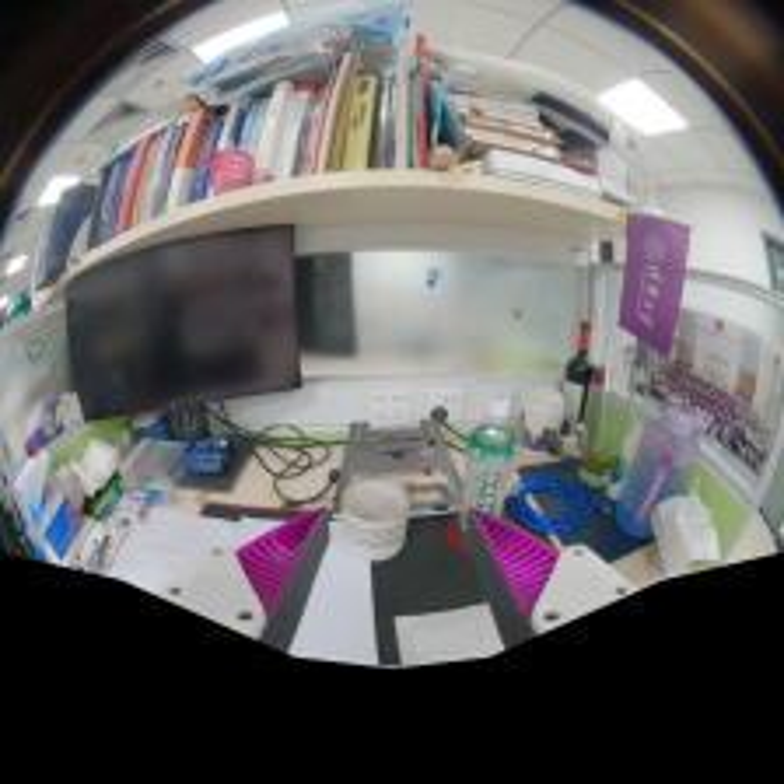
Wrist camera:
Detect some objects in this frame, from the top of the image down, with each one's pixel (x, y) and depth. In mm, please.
pink basket: [232, 169]; 282 mm
black computer monitor: [180, 323]; 455 mm
dark wine bottle: [575, 376]; 582 mm
green clear water bottle: [491, 446]; 331 mm
blue coiled cable: [582, 498]; 442 mm
white ceramic mug: [376, 512]; 422 mm
white paper sheet: [246, 530]; 403 mm
white paper sheet: [337, 624]; 267 mm
white paper sheet: [470, 631]; 254 mm

